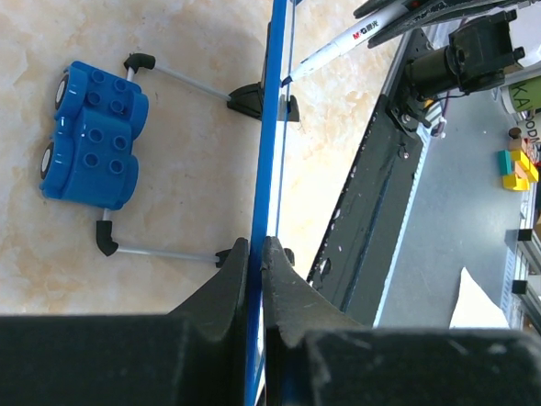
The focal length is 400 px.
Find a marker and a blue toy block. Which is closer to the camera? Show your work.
Marker: at (376, 21), depth ≈ 20.7 cm
Blue toy block: at (89, 170), depth ≈ 24.3 cm
Comparison: 20.7 < 24.3
Closer: marker
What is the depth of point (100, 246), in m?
0.276
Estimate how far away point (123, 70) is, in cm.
30.7
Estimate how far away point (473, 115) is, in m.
0.762
